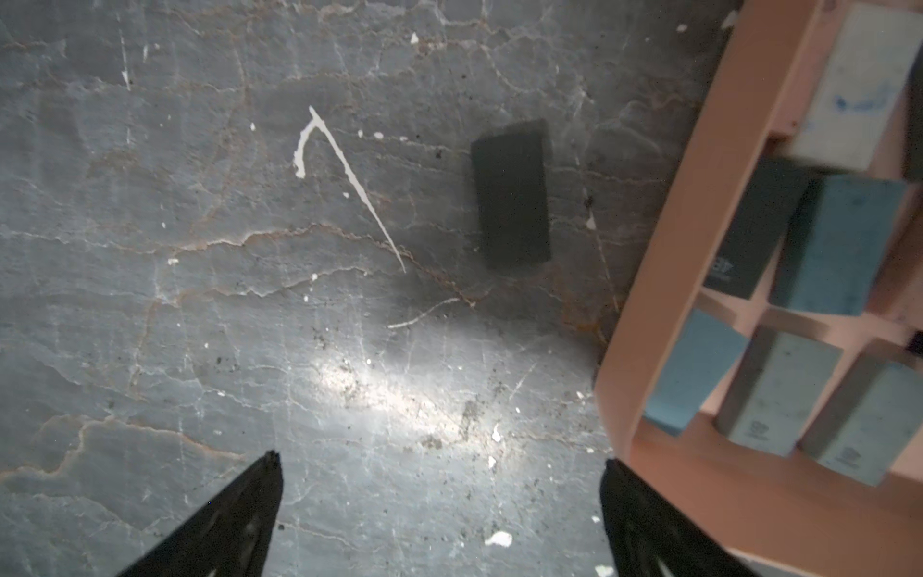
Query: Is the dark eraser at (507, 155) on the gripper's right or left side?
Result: The answer is right.
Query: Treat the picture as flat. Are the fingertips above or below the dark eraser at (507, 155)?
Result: In the picture, the fingertips are below the dark eraser at (507, 155).
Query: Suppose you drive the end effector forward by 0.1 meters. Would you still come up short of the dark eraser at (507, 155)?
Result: no
